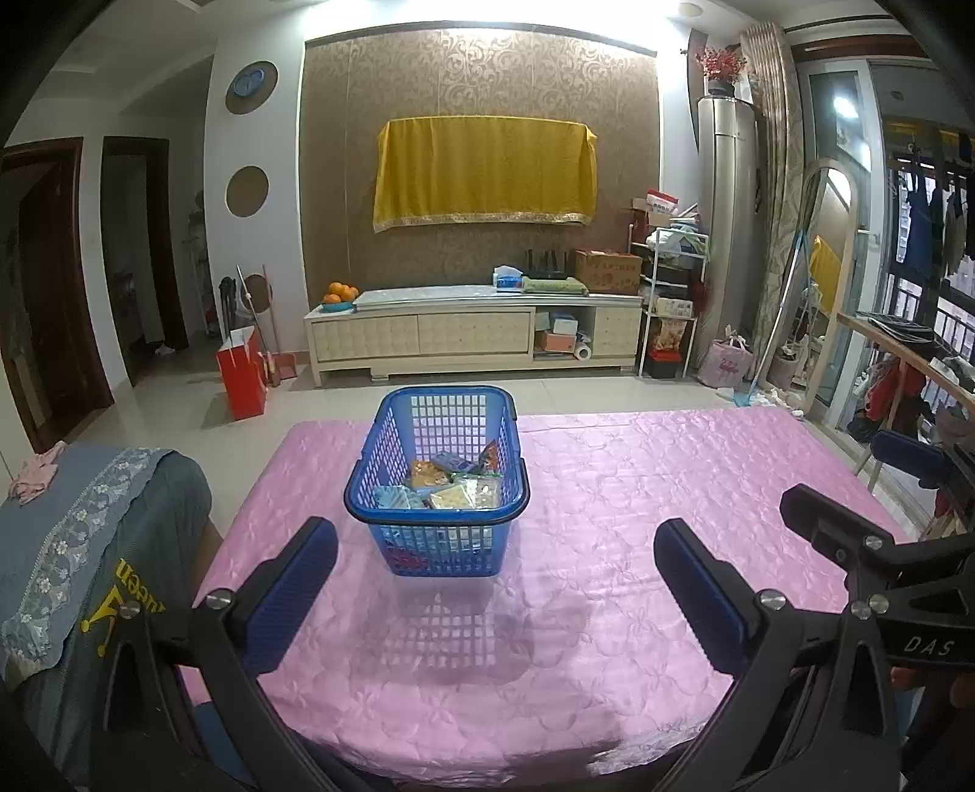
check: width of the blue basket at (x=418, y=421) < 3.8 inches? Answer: No.
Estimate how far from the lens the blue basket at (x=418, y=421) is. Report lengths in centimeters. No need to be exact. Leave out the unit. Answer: 54
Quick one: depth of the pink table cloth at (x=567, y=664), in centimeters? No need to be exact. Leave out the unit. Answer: 29
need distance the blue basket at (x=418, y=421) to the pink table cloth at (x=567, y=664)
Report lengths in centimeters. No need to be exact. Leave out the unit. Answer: 38
